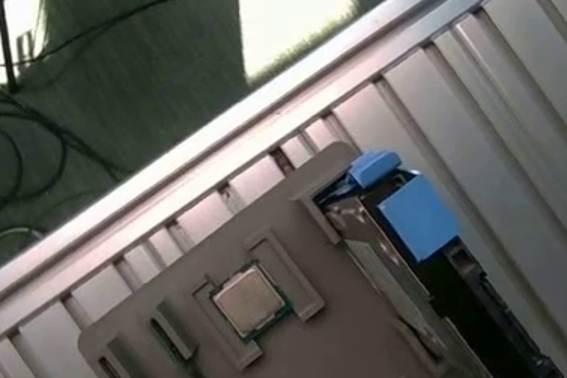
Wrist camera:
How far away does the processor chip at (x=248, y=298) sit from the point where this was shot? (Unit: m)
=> 0.353
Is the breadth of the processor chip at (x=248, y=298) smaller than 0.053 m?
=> yep
